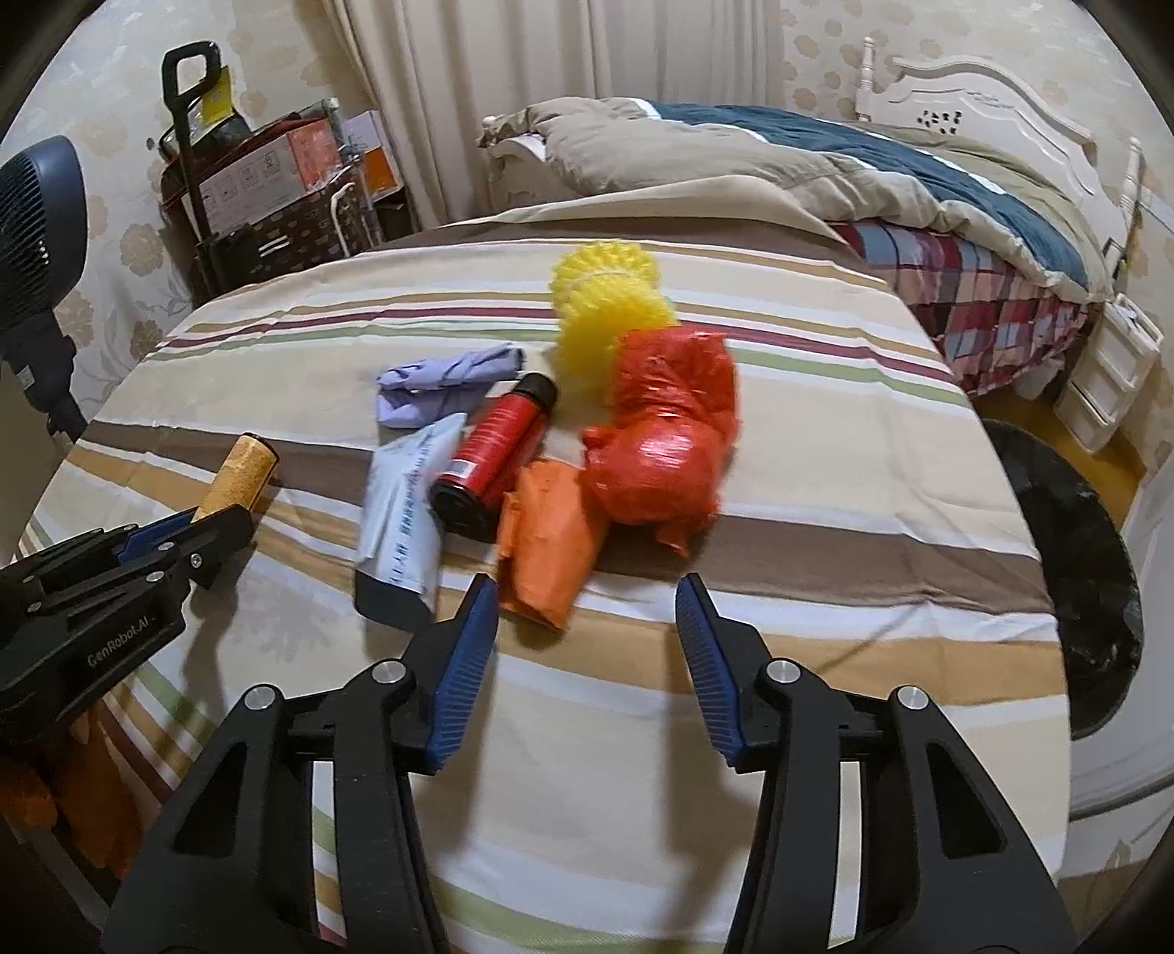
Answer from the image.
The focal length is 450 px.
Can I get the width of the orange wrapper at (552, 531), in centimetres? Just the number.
3
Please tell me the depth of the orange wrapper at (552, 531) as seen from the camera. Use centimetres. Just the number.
13
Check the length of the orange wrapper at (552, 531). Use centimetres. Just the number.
5
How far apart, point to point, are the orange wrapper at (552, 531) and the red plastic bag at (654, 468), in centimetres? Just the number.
3
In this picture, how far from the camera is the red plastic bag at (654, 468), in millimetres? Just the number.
129
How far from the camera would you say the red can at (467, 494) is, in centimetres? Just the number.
14
